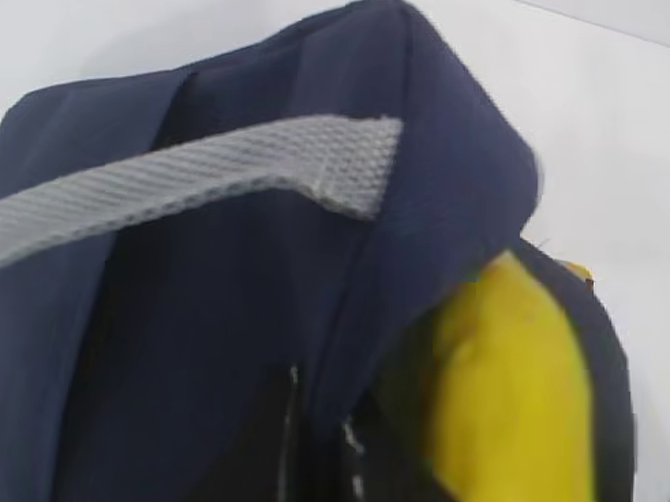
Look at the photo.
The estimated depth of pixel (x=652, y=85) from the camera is 58.3 cm.
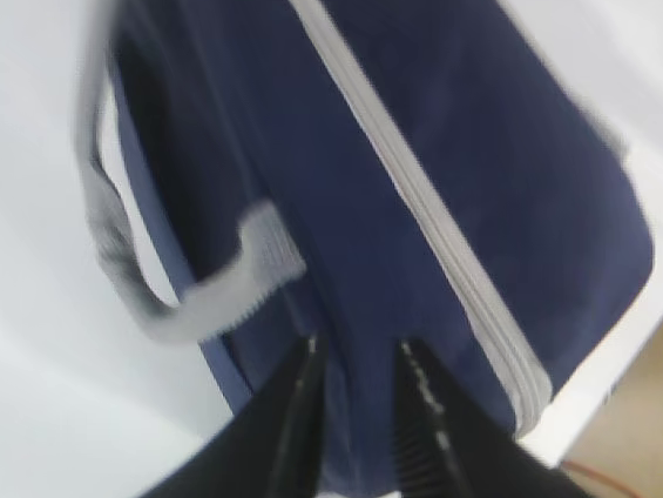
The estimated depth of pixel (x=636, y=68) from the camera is 49.8 cm.
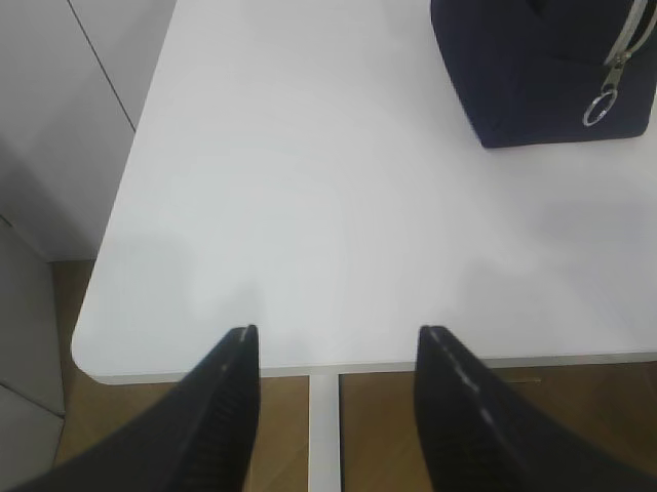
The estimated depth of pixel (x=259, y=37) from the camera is 48.0 cm.
